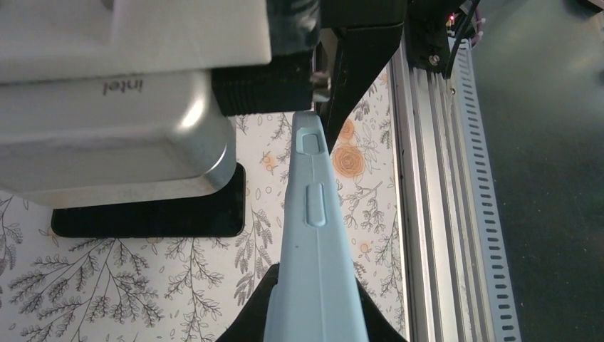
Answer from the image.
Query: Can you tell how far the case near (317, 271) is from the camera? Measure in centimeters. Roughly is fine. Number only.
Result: 6
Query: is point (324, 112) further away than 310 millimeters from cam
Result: no
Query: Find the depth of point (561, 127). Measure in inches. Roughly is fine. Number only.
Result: 20
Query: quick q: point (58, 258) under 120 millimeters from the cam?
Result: no
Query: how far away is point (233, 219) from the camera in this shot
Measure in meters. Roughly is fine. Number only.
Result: 0.28
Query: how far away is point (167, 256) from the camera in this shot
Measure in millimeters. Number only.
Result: 259
